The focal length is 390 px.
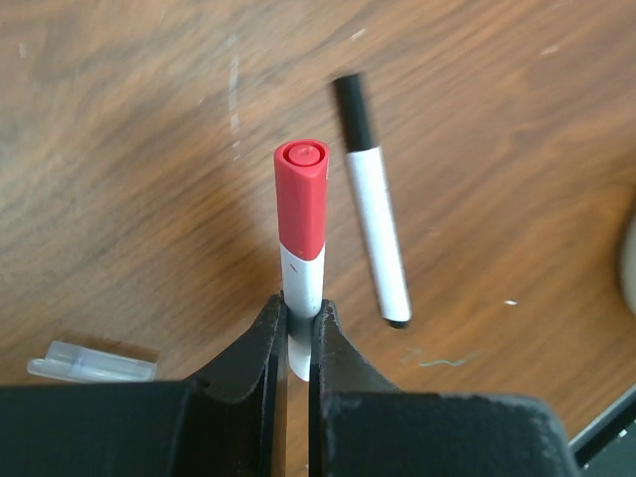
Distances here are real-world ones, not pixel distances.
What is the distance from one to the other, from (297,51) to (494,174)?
119 millimetres

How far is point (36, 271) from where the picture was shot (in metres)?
0.142

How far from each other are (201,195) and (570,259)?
0.741 feet

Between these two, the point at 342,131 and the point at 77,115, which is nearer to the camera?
the point at 77,115

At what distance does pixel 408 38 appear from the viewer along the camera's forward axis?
0.166 metres

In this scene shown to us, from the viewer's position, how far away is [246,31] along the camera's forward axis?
0.144 metres

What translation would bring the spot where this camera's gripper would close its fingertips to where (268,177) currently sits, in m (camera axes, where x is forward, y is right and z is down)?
(0.014, -0.015, -0.051)

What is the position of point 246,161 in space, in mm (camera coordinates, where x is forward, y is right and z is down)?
(157, -31, -32)

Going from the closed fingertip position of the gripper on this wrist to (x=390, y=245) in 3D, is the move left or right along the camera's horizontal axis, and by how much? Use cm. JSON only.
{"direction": "right", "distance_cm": 3.9}

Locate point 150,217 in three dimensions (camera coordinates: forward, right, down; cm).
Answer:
(15.0, -6.8, -1.0)

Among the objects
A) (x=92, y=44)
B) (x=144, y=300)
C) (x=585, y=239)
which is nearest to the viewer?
(x=92, y=44)

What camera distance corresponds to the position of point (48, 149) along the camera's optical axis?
0.133 meters

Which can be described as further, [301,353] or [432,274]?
[432,274]

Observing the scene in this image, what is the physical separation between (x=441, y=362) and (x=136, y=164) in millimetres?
191

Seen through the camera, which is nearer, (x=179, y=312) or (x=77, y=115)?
(x=77, y=115)

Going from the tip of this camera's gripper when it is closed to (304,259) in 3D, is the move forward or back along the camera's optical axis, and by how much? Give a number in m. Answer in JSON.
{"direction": "back", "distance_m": 0.044}

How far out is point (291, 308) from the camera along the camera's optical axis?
125 millimetres

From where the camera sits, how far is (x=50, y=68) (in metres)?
0.127

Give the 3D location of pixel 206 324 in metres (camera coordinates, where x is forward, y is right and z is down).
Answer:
(0.170, -0.052, 0.036)

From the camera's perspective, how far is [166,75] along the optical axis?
5.46 inches

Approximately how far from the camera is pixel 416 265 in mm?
202

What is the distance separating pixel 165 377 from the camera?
170 millimetres

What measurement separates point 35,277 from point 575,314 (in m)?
0.305

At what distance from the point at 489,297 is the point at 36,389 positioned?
0.754 ft

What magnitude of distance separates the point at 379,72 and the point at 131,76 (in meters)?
0.098

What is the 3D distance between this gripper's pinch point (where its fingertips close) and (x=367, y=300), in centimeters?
5.7

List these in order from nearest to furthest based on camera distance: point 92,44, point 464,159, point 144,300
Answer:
point 92,44 < point 144,300 < point 464,159
